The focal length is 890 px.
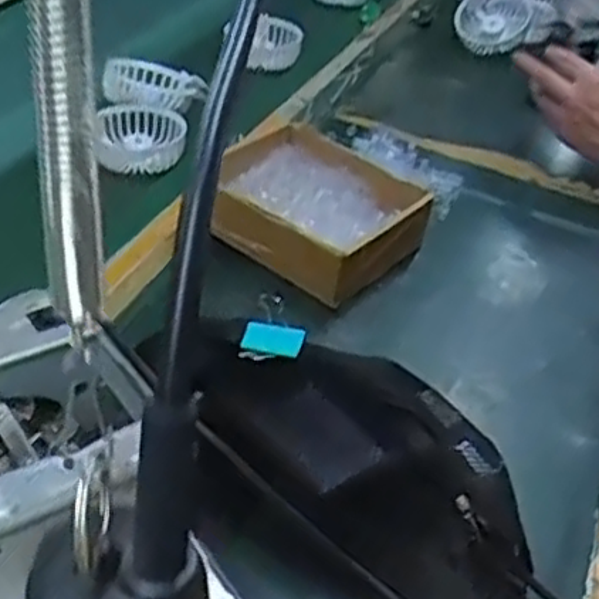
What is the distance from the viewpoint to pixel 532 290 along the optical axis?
72.5 centimetres

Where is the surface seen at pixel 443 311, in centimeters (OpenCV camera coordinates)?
(10.9, 0.9, 68.0)

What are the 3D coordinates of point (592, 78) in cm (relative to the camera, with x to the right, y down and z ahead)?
(23.6, -17.8, 73.2)

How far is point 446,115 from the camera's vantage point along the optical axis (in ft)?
3.140

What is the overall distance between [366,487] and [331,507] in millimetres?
22

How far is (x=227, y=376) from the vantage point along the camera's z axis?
1.742 ft

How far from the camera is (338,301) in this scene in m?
0.662

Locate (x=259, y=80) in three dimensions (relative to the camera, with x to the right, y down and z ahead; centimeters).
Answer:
(-4.0, -21.7, 89.1)

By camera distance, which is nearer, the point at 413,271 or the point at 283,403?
the point at 283,403

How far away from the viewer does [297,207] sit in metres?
0.714

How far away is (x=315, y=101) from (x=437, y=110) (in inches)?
6.75

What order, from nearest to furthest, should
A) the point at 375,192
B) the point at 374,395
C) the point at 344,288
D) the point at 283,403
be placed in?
1. the point at 374,395
2. the point at 283,403
3. the point at 344,288
4. the point at 375,192

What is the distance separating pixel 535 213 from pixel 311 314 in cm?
26.4

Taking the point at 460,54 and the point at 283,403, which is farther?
the point at 460,54

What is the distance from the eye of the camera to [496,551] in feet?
1.636

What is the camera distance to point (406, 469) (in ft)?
1.611

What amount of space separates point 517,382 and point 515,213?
0.686ft

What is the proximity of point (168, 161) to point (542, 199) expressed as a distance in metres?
0.341

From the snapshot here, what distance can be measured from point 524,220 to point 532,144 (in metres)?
0.107

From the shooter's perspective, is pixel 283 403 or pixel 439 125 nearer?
pixel 283 403

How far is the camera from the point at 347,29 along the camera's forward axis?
96.2 cm

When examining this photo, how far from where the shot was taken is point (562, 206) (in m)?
0.817

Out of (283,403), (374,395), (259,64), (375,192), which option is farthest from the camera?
(259,64)
